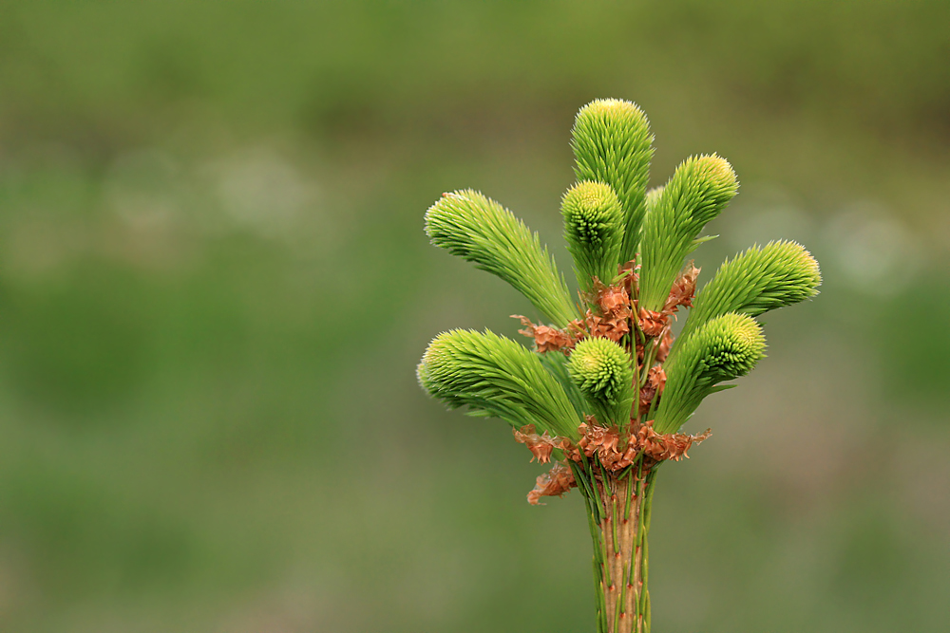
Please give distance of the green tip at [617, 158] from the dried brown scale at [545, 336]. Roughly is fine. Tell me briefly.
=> Around 1 inch.
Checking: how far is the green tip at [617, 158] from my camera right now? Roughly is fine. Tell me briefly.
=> That's 5 inches.
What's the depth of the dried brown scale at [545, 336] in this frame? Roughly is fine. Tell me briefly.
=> Close to 5 inches.
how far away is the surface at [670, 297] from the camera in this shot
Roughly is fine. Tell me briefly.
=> The camera is 5 inches from the surface at [670, 297].
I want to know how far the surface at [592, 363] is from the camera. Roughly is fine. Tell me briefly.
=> The depth is 5 inches.
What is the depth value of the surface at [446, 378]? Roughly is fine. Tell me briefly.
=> It's roughly 5 inches from the lens.
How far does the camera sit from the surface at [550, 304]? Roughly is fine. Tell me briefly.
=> Estimated at 5 inches.
